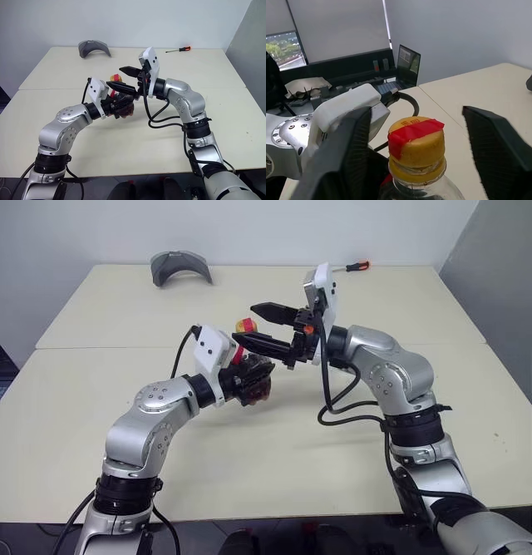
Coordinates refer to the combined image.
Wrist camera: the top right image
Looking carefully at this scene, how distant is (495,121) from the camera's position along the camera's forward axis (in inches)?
2.99

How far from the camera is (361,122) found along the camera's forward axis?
8.8 cm

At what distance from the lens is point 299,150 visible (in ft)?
0.560

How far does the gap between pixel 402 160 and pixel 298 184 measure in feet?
0.127

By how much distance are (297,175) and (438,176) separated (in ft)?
0.498

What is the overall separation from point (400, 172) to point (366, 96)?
0.172ft

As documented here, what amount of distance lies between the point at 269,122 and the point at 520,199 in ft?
0.705

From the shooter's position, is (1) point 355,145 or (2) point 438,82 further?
(2) point 438,82

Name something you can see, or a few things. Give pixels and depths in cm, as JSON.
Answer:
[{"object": "yellow cap", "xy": [415, 145], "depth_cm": 7.7}]

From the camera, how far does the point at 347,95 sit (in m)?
0.115

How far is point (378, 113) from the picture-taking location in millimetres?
119

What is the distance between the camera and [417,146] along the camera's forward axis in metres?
0.077

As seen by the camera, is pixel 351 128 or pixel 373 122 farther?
pixel 373 122

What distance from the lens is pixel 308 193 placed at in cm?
5.8

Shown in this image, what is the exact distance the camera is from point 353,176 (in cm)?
7.4

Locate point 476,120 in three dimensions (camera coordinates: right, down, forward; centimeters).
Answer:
(3.5, 0.9, 8.7)

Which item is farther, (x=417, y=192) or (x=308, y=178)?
(x=417, y=192)

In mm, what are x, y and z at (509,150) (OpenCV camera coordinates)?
(37, 17, 65)
